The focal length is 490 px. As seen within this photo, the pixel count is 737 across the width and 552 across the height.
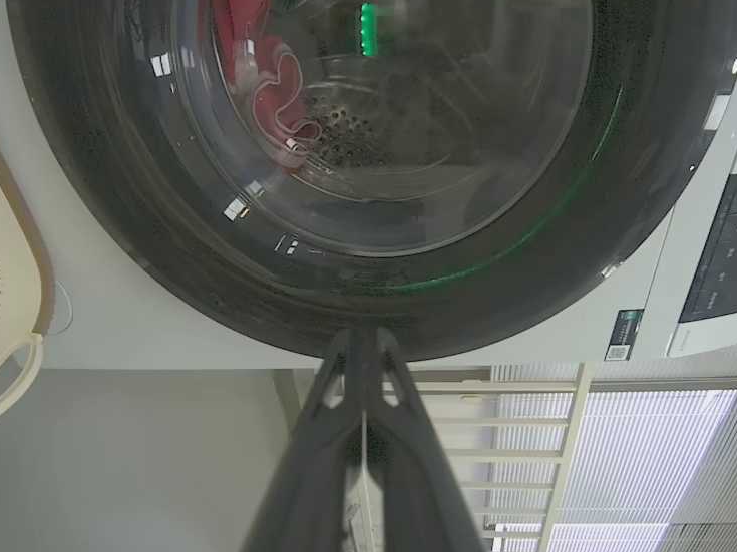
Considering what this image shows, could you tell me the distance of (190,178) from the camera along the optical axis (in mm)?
372

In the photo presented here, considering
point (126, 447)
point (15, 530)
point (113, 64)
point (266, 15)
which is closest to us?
point (113, 64)

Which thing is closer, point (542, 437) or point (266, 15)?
point (266, 15)

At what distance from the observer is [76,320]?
500mm

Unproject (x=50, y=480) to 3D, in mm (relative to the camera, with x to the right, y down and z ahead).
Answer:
(-411, 265, 623)

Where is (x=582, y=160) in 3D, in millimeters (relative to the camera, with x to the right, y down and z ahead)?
(154, -84, 354)

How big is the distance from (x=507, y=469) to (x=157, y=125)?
1549 millimetres

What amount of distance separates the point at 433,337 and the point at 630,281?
0.603ft

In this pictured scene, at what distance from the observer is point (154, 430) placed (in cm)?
88.1

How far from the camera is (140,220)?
1.212 ft

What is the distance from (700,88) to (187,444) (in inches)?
39.89

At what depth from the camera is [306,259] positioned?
1.331 feet

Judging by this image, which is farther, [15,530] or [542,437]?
[542,437]

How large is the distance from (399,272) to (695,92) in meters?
0.24

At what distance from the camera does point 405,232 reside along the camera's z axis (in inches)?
16.60

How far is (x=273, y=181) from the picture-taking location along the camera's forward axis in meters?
0.44

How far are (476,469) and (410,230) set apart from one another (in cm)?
142.4

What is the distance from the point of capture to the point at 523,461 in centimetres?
156.8

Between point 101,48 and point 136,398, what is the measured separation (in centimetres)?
66.3

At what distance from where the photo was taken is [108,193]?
0.36m

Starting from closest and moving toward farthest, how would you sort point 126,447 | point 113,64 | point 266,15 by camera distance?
point 113,64 < point 266,15 < point 126,447

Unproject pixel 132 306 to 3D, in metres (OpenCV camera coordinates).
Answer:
(-0.236, 0.030, 0.484)

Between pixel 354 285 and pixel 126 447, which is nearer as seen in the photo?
pixel 354 285
